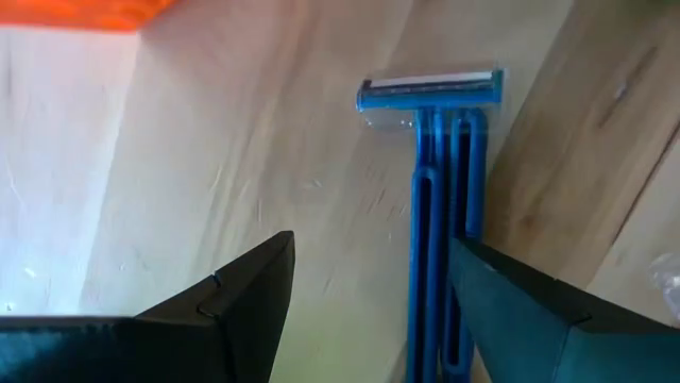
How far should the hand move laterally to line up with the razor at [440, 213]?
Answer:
I'd say 0.8 in right.
